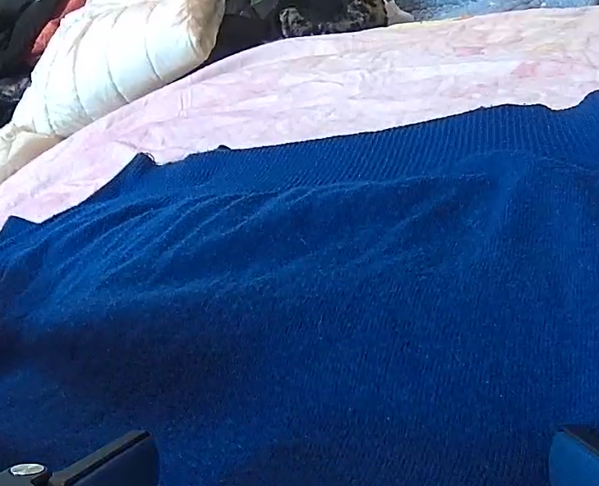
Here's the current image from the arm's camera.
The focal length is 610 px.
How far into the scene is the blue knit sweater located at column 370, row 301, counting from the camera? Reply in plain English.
I'd estimate 198 millimeters.
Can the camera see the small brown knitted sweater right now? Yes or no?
No.
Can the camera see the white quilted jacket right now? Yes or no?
Yes.
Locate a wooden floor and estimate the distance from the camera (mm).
This photo doesn't show any wooden floor.
